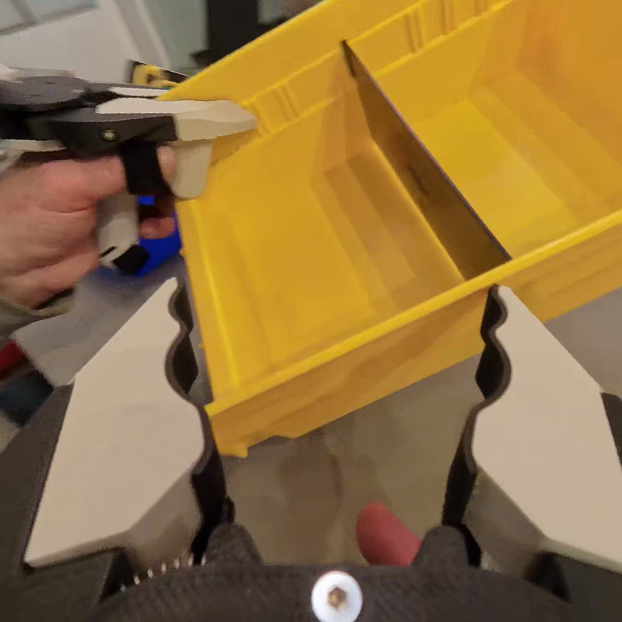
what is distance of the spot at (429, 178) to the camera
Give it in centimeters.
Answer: 20.8 centimetres
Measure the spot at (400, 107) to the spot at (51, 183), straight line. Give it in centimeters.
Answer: 22.8 centimetres
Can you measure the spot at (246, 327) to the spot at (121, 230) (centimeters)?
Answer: 12.9 centimetres
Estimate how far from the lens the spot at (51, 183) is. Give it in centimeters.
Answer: 24.0 centimetres
